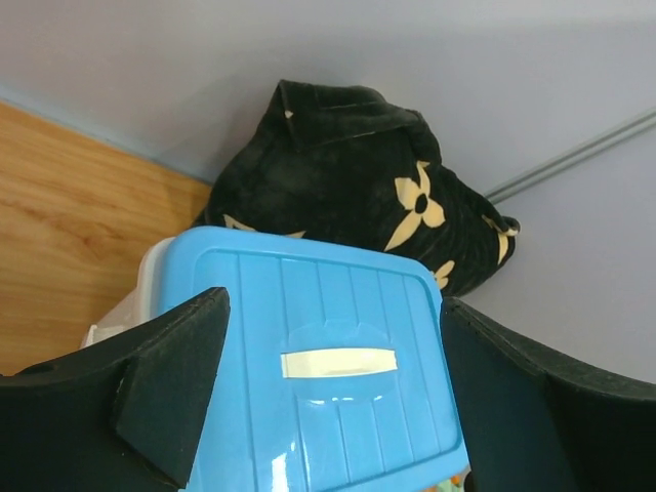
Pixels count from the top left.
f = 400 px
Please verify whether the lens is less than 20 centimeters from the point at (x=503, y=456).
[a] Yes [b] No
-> a
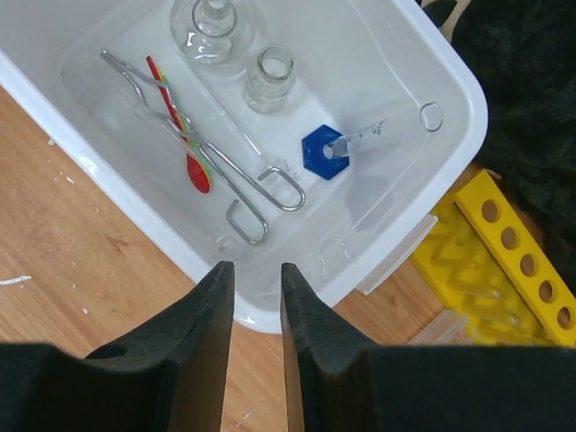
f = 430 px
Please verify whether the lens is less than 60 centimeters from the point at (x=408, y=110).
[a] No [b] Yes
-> b
